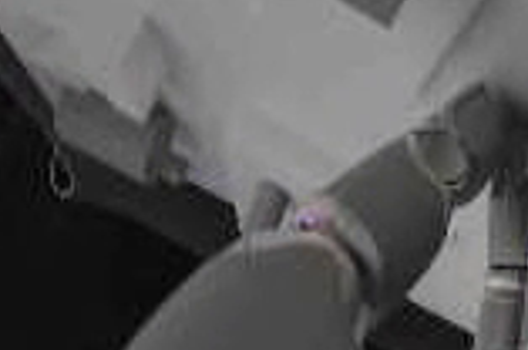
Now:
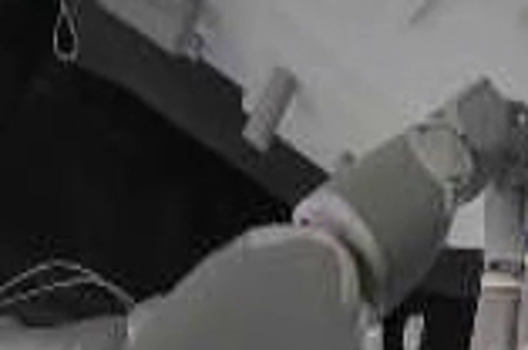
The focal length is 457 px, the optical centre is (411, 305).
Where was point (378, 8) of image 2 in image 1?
[375, 83]
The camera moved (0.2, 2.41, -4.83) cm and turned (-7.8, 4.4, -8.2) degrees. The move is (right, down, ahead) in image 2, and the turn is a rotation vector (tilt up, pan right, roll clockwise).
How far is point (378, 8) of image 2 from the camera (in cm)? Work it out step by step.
Same point in image 1: (375, 83)
Lens distortion: too large to triangulate
Estimated depth ≈ 16.7 cm
